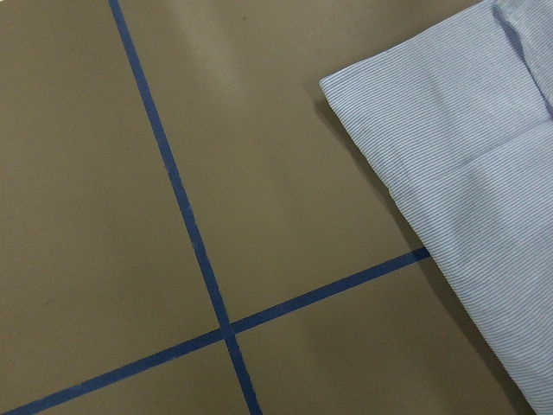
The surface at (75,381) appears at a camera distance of 33.8 cm.
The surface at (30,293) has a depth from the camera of 35.3 cm.
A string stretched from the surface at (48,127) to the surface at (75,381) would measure 23.3 cm.
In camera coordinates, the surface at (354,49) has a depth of 39.8 cm.
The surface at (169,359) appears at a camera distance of 33.8 cm.
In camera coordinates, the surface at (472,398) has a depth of 33.0 cm.
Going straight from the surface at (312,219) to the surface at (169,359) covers 17.1 cm.
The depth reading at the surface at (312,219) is 36.2 cm.
